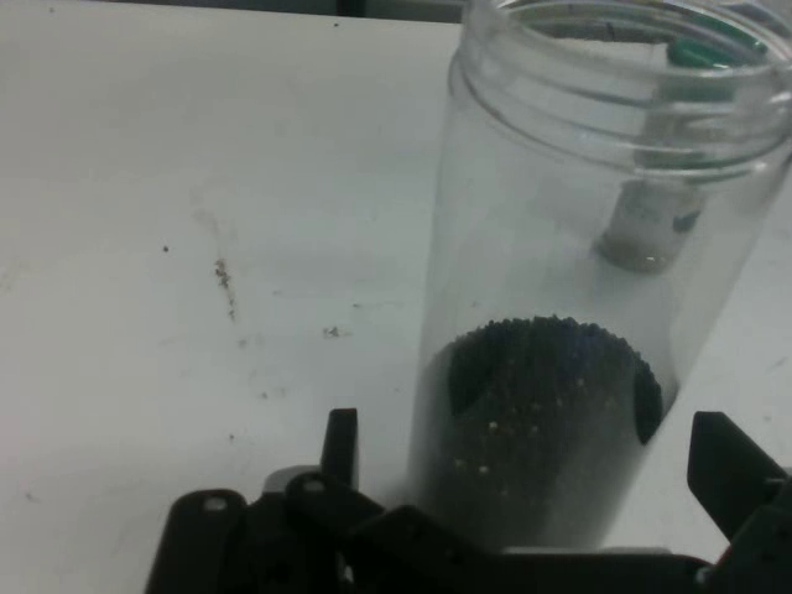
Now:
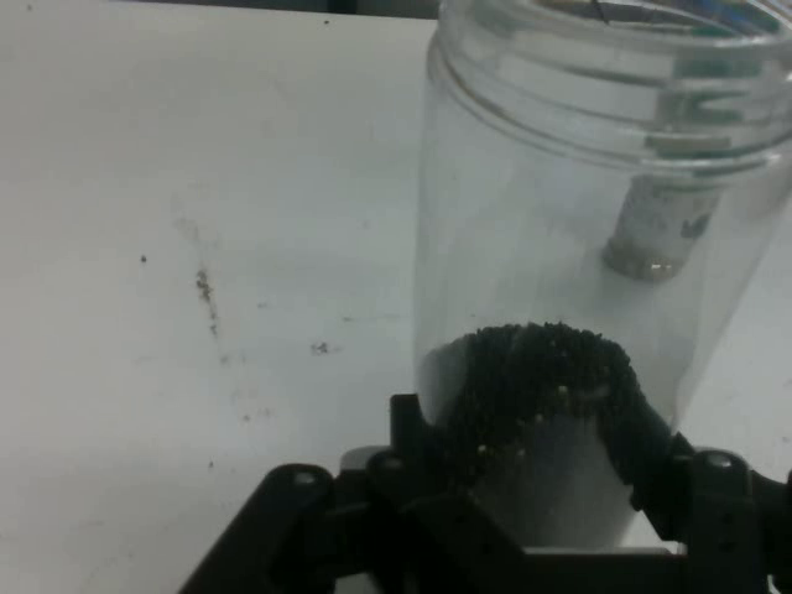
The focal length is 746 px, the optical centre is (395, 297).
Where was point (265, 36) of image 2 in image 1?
[279, 38]
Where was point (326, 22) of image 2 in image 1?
[335, 25]
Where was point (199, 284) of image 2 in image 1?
[218, 272]
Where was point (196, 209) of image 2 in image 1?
[214, 203]
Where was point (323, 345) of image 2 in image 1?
[334, 330]
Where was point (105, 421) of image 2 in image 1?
[131, 398]
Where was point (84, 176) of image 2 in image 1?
[108, 171]
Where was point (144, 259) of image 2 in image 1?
[165, 248]
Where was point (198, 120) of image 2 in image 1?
[215, 118]
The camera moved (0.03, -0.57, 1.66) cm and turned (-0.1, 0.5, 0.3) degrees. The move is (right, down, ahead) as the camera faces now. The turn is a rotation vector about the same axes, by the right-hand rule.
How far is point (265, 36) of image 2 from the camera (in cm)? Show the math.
Same point in image 1: (279, 38)
Lens distortion: small
With the camera's turn undone = (279, 38) rotated by (0.1, -0.5, -0.3) degrees = (271, 37)
Shift in x = 271 - 265 = 6 px, too small to triangulate
Estimated depth ≈ 47.8 cm
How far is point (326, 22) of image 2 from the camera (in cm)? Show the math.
Same point in image 1: (335, 25)
Lens distortion: small
With the camera's turn undone = (335, 25) rotated by (0.1, -0.5, -0.3) degrees = (327, 24)
Shift in y = 24 - 22 = 2 px, too small to triangulate
Estimated depth ≈ 49.9 cm
